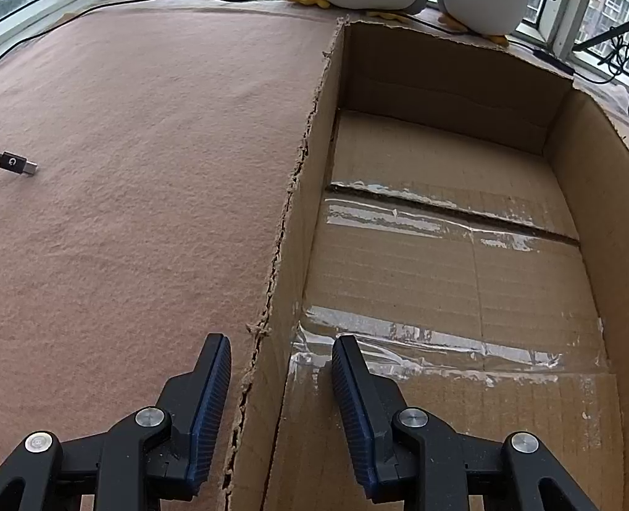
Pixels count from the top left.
### Tell me if the spot at pixel x=18, y=69 is nearer to the camera than 0.2m. Write 1 for yes and 0 for no.
0

### Tell me how far into the scene the pink blanket at x=94, y=194 sits, measured from the camera. I need it in meters. Just the number.
0.171

### Tell me the distance from the viewpoint to the spot at pixel x=435, y=44. I need it in meters. Just the number.
0.194

### Depth reading at the spot at pixel x=254, y=130, in meters? Just the number.
0.214

### what is the distance from camera to the spot at pixel x=225, y=287 minus the distance to the spot at pixel x=329, y=503
I need it in meters. Just the number.
0.047

### Measure the spot at pixel x=254, y=130 to the pink blanket at x=94, y=194, straight line. I need it in meters. Just the number.
0.099

### Distance of the spot at pixel x=571, y=26 relative to the spot at pixel x=435, y=44, in meters? Just the number.
0.436

